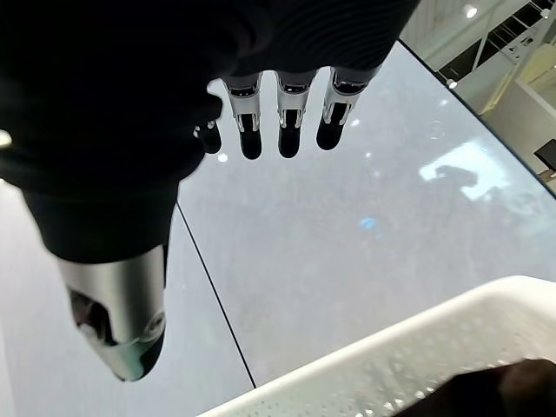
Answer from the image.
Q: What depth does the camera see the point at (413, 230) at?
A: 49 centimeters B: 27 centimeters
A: A
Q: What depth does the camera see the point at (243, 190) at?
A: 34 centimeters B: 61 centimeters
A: B
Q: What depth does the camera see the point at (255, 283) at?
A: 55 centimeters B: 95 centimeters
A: A
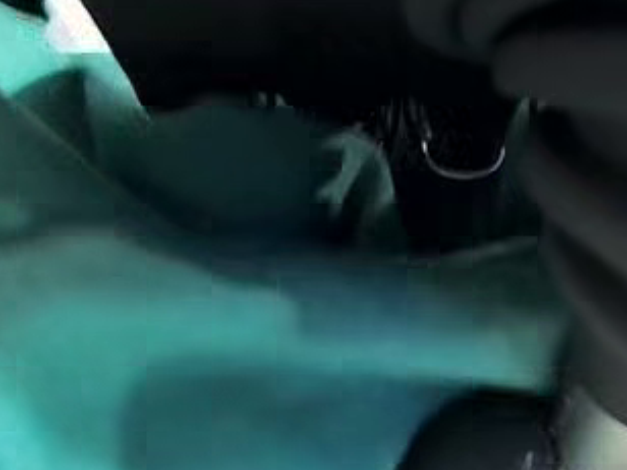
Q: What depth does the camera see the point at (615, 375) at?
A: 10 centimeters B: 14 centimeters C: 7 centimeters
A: C
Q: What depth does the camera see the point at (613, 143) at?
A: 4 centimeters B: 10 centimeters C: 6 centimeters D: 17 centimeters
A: C
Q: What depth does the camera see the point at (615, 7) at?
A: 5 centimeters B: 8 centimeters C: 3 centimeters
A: A
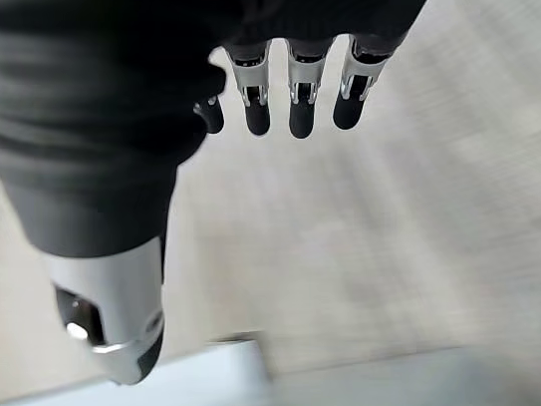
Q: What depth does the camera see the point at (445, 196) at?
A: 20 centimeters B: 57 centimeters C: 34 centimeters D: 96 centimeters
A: B
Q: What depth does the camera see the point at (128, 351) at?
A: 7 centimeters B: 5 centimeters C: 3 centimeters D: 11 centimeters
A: A
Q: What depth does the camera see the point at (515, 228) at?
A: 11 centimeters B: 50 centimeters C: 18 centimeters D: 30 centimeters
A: B
